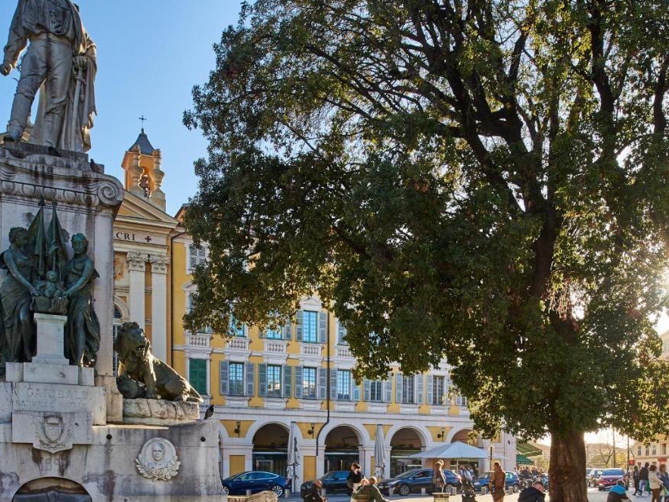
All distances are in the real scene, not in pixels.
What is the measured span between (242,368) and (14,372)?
3682cm

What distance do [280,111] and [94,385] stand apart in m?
8.43

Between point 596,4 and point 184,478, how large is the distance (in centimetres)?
1055

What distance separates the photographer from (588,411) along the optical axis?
597 inches

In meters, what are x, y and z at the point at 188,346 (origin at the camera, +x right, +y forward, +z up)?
(-7.06, 44.90, -4.59)

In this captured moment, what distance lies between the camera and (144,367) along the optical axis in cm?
1082

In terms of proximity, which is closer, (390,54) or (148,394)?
(148,394)

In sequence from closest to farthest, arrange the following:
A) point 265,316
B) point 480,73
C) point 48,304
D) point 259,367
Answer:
point 48,304 < point 480,73 < point 265,316 < point 259,367

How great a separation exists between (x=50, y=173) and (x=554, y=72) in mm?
8309

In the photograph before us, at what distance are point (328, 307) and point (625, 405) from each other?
19.7 feet

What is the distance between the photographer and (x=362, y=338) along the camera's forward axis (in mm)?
15832

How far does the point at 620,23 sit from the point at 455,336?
6022 mm

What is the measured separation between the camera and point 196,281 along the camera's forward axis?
18.9m

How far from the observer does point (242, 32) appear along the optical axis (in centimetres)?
1814

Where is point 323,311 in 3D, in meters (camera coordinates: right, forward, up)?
(-0.57, 48.64, -3.16)

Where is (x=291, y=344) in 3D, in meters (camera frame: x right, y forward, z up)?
(-2.18, 47.49, -4.75)

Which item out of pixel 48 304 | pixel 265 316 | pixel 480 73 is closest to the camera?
pixel 48 304

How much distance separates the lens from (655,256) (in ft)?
49.7

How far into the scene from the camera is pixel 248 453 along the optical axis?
44.9m

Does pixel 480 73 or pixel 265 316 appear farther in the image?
pixel 265 316

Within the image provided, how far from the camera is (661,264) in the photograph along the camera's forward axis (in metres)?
14.9

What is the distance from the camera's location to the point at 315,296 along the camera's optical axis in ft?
153
